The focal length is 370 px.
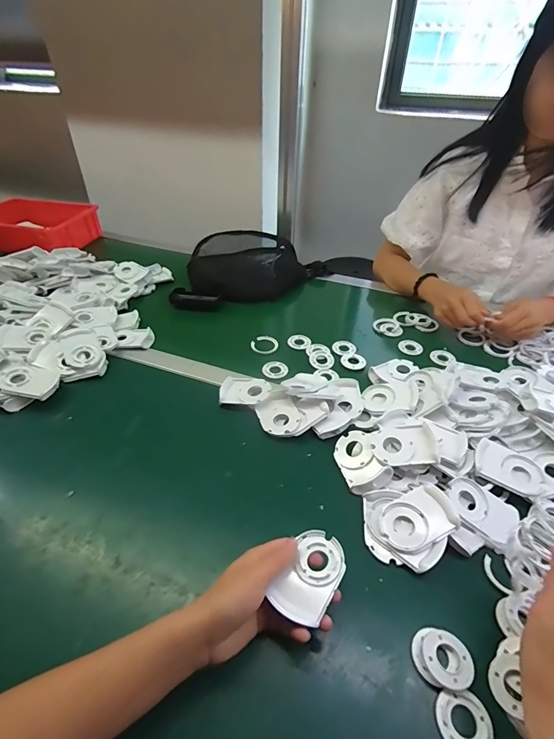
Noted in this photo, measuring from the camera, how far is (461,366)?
0.64 meters

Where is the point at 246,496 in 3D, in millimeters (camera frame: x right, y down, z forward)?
(-38, 160, 470)

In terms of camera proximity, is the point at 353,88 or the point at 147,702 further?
the point at 353,88

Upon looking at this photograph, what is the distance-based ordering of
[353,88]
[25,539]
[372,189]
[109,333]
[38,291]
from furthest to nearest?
[372,189], [353,88], [38,291], [109,333], [25,539]

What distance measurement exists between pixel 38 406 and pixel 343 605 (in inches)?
20.40

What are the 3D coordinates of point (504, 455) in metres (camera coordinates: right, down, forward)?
(0.300, 0.114, 0.492)

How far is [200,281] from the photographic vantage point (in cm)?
87.9

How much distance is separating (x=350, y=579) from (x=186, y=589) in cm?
17.4

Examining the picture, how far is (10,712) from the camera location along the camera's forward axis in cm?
26.8

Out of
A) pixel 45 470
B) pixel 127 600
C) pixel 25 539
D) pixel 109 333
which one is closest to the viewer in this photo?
pixel 127 600

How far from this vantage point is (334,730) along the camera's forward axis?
313 millimetres

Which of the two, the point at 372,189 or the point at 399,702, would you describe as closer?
the point at 399,702

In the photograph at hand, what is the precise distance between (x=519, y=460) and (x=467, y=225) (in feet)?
1.90

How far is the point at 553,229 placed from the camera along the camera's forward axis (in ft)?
2.60

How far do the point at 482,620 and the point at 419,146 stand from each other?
1664mm

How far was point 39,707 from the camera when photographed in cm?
27.1

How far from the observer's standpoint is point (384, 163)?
5.132ft

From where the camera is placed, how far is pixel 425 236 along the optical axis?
886 millimetres

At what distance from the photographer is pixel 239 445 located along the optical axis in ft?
1.75

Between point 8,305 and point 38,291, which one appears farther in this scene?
point 38,291

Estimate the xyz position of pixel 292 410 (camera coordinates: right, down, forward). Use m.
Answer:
(0.023, 0.064, 0.571)

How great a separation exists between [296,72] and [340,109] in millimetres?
867

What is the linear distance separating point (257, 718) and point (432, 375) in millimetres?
488
